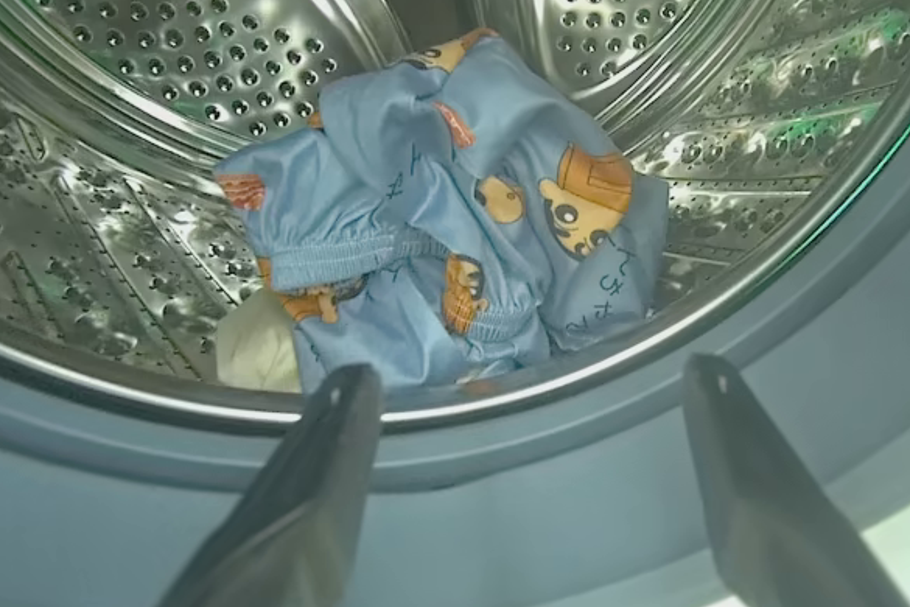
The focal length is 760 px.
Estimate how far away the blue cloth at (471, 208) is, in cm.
29.2
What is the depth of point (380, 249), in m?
0.287
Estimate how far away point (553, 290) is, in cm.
30.2
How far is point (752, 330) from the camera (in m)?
0.216
